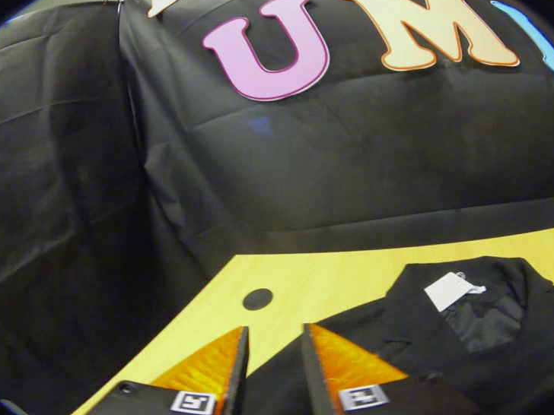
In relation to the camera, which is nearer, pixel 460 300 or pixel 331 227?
pixel 460 300

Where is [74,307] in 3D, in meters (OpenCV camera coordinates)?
(-0.511, 0.264, 0.421)

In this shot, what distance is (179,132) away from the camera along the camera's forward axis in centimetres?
59.7

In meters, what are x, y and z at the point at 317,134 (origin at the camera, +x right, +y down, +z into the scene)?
(0.088, -0.182, 0.518)

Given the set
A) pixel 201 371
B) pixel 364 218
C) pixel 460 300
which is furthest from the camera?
pixel 364 218

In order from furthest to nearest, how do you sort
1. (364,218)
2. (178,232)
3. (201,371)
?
(178,232), (364,218), (201,371)

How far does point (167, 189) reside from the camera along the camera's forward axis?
2.235 ft

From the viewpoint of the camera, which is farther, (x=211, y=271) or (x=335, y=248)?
(x=211, y=271)

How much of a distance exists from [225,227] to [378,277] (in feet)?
1.617

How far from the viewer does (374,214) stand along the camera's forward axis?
542 mm

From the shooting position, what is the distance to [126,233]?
2.062 ft

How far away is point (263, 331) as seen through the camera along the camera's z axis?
0.279 meters

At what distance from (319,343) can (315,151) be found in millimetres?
490

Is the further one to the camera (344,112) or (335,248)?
(335,248)

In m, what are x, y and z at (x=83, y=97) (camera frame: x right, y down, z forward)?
(-0.530, -0.381, 0.479)

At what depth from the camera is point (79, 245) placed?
512mm

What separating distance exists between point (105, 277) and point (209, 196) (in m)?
0.402

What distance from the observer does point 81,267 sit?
0.500m

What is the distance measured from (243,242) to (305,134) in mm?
387

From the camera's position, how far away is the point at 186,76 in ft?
1.718

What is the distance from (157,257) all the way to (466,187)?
34.15 inches

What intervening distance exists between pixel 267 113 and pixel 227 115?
9.6 cm

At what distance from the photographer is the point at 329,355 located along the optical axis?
0.293 ft
